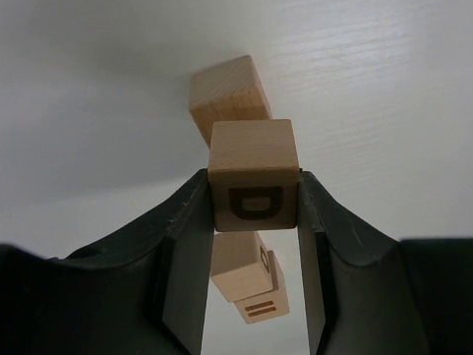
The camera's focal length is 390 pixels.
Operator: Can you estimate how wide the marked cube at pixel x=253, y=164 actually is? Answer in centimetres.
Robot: 3.0 centimeters.
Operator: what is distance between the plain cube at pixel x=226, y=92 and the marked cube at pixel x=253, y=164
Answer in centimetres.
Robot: 3.9 centimeters.
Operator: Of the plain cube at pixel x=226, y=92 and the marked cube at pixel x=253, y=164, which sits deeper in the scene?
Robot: The plain cube.
